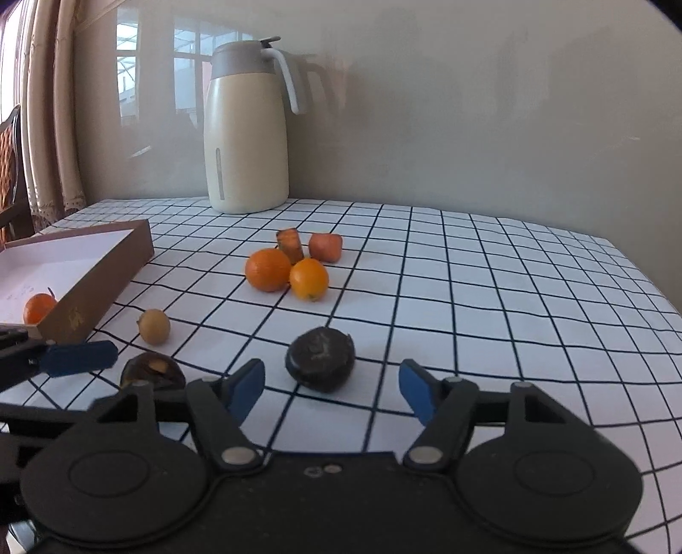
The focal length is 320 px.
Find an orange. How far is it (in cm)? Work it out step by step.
Position in the image: (309, 278)
Opposite edges: (300, 261), (319, 299)
Span in the image = sqrt((319 - 300)**2 + (299 - 261)**2) = 42 px
Physical span ~ 3.5 cm
Depth = focal length * physical span / span in the image = 320 * 3.5 / 42 = 26.7 cm
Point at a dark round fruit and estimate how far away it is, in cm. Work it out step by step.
Position in the image: (320, 358)
Opposite edges: (290, 346), (351, 370)
Span in the image = sqrt((351 - 290)**2 + (370 - 346)**2) = 66 px
Physical span ~ 3.9 cm
Depth = focal length * physical span / span in the image = 320 * 3.9 / 66 = 18.9 cm
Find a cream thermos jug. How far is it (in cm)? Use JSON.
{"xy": [245, 128], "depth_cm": 40.3}
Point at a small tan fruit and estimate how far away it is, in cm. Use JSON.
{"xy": [152, 324], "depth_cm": 20.4}
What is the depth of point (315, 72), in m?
0.436
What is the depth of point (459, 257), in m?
0.339
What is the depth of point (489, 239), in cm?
38.8
